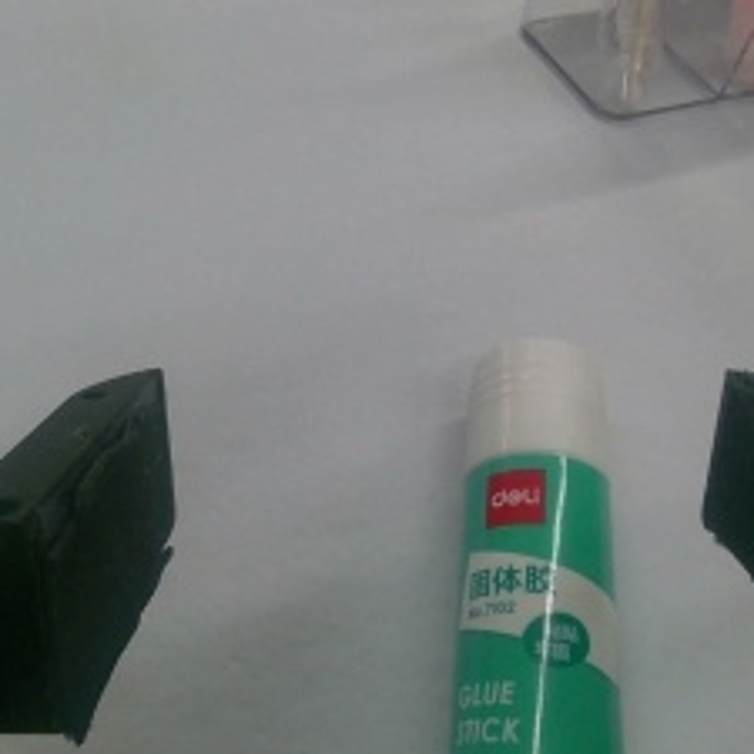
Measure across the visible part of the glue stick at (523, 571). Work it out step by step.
Physical size ≈ 2.4 cm
Edges: (464, 571), (611, 571)
Apparent size = 611 − 464 = 147 px
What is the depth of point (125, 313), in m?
0.167
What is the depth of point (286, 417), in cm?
15.3
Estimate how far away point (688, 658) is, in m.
0.129
